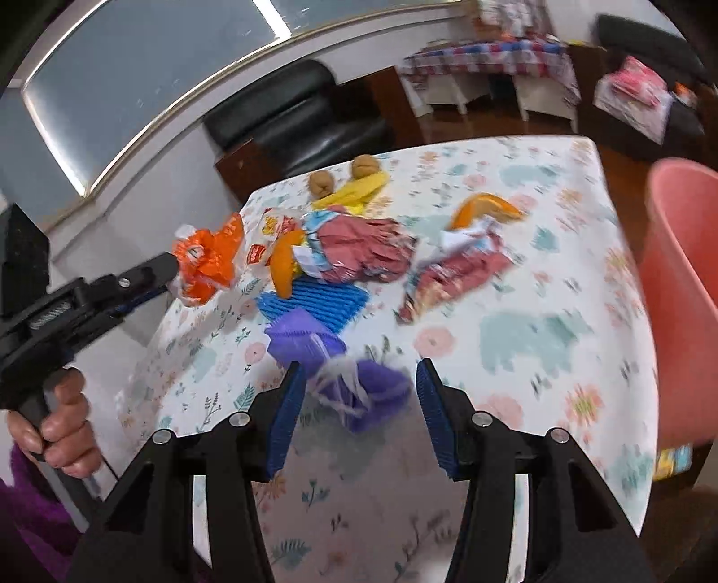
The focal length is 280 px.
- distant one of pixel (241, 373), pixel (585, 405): pixel (241, 373)
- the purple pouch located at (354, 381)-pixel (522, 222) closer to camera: the purple pouch located at (354, 381)
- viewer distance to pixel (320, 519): 4.2 inches
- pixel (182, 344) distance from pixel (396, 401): 10.3 inches
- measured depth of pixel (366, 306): 7.5 inches
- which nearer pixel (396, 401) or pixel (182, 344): pixel (396, 401)
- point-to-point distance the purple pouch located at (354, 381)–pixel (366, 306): 2.7 inches
